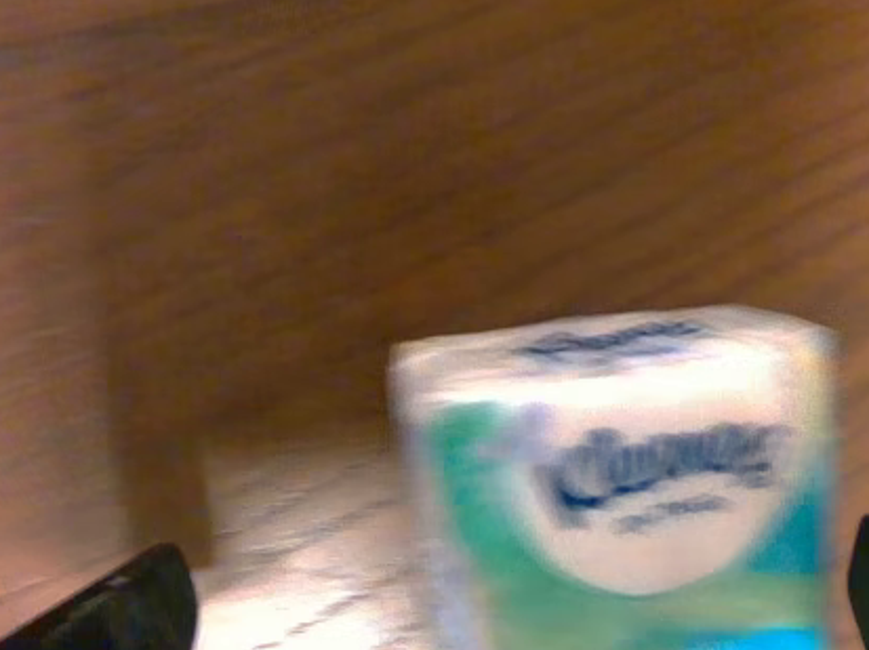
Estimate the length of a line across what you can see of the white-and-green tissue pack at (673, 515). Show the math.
Physical span ≈ 5.1 cm
Edge pixels: (421, 515), (827, 515)
Apparent span = 827 - 421 = 406 px
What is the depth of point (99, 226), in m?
0.093
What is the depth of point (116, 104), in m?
0.090
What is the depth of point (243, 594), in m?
0.105
